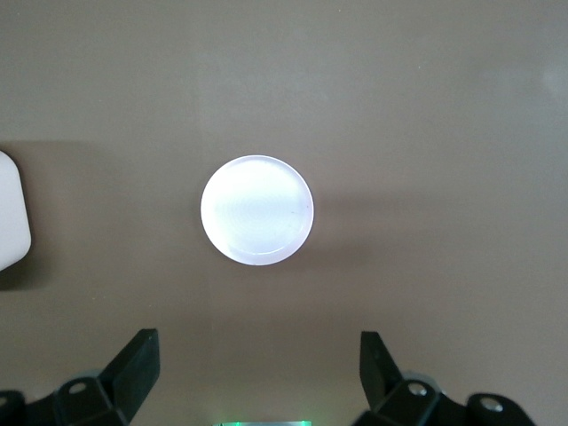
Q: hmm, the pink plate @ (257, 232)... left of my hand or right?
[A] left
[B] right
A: A
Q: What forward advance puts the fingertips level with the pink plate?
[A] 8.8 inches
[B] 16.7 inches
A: B
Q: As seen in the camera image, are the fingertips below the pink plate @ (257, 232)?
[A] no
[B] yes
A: B
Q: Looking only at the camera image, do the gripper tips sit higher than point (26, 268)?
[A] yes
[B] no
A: B
